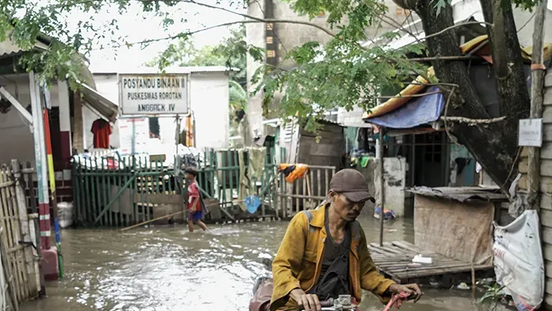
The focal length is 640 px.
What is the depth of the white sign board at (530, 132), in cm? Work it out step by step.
Endpoints: (530, 118), (530, 147)
Real size: about 33.6 cm
Size in the image = 147 - 118 = 29 px
Distance from the camera = focal length * real size / size in the image = 640 * 33.6 / 29 = 741.5 cm
